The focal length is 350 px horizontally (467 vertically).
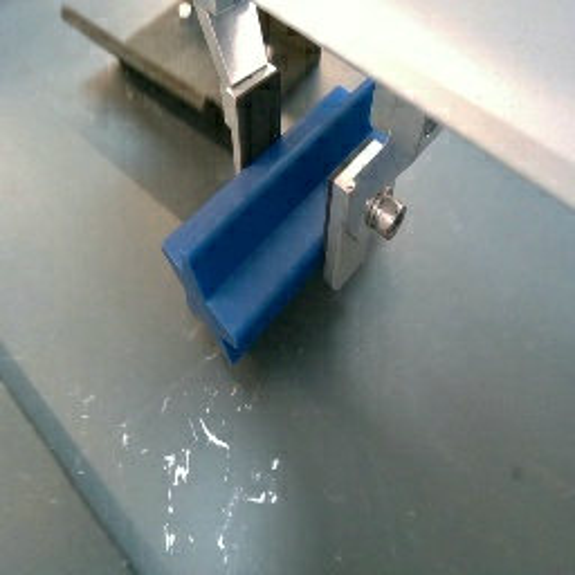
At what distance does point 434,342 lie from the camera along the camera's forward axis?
0.489ft

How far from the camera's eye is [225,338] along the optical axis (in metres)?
0.12

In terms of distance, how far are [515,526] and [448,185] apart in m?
0.12

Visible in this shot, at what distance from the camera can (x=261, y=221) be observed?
127 millimetres

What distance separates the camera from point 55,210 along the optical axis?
18.8cm

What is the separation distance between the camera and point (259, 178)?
0.412 ft

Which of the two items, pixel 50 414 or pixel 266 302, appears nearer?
pixel 266 302

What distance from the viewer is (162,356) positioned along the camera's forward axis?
15.0 cm

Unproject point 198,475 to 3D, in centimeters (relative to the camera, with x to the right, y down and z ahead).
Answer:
(-3.0, 5.2, 12.9)

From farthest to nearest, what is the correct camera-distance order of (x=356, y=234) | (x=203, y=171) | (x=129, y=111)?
(x=129, y=111) → (x=203, y=171) → (x=356, y=234)

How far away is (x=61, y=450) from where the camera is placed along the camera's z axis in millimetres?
134

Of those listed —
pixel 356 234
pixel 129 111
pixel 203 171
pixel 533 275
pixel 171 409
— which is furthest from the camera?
pixel 129 111

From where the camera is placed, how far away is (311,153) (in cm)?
13.4

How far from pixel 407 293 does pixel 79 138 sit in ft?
0.66

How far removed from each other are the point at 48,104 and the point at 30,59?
5.0 cm

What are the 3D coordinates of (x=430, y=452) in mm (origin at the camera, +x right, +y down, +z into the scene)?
(56, 46, 130)

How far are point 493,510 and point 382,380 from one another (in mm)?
49

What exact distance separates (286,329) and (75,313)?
0.320ft

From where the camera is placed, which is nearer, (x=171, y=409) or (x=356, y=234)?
(x=356, y=234)

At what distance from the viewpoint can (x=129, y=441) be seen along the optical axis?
135mm

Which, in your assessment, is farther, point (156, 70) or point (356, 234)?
point (156, 70)

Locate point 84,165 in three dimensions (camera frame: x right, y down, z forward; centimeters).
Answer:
(-11.4, -5.3, 20.2)

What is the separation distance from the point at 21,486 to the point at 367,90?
0.556ft
